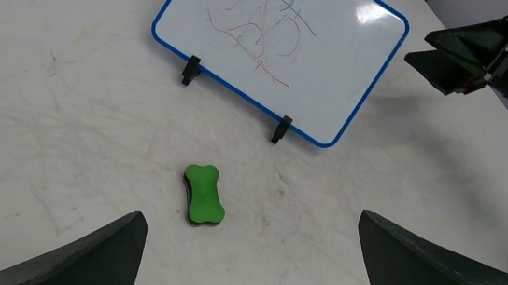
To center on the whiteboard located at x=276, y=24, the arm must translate right.
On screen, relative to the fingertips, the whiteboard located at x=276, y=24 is higher.
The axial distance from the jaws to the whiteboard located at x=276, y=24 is 38.3 centimetres.
